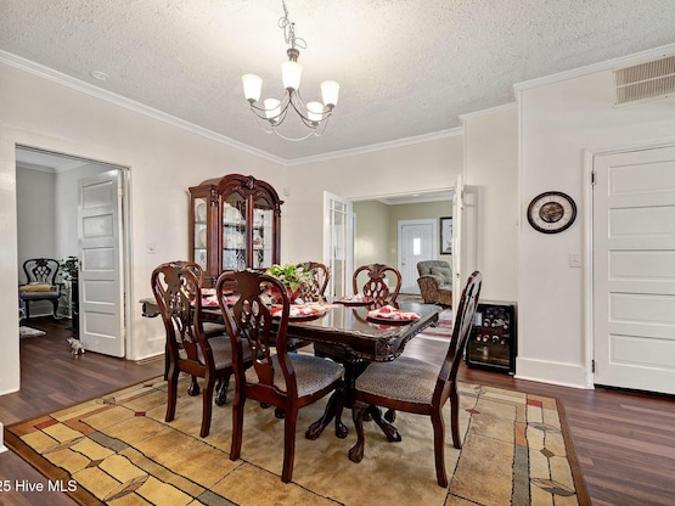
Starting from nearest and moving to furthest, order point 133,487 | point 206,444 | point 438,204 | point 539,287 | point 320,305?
point 133,487, point 206,444, point 320,305, point 539,287, point 438,204

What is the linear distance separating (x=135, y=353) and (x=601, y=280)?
4384 millimetres

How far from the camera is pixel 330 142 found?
4.50m

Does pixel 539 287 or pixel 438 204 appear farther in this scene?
pixel 438 204

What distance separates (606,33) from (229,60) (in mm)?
2730

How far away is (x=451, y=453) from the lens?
69.9 inches

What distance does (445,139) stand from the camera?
13.2 ft

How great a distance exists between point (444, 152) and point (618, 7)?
85.4 inches

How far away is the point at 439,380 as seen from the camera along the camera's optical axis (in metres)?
1.55

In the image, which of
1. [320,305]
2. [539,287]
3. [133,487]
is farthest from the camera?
[539,287]

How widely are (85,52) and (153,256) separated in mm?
1875

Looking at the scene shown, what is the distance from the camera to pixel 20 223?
5739 millimetres

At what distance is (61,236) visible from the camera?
6104 millimetres

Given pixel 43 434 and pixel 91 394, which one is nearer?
pixel 43 434

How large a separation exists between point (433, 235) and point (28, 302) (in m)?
8.04

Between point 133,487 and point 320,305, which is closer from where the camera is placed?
point 133,487

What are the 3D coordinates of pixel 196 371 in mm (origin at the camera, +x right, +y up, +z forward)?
(-867, -735, 2099)

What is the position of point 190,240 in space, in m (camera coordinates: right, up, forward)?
(-1.72, 0.15, 3.99)

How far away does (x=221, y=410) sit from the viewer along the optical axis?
2.33m

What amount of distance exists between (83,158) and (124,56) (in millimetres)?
1112

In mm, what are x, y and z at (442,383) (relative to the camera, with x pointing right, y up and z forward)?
(500, -619, 1537)

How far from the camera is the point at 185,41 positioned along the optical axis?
7.80 feet

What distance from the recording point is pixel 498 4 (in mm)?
1920
